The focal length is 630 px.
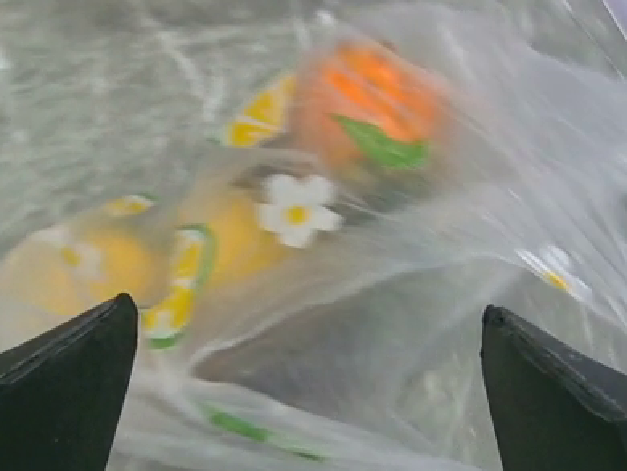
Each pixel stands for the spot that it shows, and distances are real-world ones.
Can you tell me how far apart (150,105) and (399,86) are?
0.194 meters

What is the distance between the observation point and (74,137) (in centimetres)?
42.7

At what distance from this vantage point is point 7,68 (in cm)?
42.7

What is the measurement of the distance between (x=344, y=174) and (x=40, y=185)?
21.6 centimetres

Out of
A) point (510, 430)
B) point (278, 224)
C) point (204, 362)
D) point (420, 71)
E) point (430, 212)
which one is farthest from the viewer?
point (420, 71)

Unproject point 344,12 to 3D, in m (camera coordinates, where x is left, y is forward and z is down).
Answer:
(-0.028, 0.555, -0.197)

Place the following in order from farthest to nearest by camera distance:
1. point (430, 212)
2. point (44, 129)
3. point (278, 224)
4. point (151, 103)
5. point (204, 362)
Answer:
point (151, 103) → point (44, 129) → point (430, 212) → point (278, 224) → point (204, 362)

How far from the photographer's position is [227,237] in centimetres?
26.5

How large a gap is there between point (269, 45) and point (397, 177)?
9.58 inches

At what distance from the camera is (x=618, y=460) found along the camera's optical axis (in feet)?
0.256

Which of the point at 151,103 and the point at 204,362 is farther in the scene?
the point at 151,103

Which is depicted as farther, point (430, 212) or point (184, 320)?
point (430, 212)

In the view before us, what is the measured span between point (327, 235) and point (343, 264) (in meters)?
0.015

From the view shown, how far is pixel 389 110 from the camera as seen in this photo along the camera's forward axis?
0.341 m

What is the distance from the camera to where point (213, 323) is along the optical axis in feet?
0.806

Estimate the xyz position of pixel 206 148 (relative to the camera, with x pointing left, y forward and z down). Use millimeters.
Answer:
(77, 460, -63)

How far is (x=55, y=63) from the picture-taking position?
1.445ft

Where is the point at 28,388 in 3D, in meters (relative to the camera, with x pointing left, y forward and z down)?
(0.044, 0.098, 0.024)

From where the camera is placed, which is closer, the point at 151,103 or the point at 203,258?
the point at 203,258

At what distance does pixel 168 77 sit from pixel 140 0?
2.71 inches

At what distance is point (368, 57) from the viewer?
36.7cm

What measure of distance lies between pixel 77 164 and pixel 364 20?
28.5 centimetres

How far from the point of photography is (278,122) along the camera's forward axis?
0.331 m
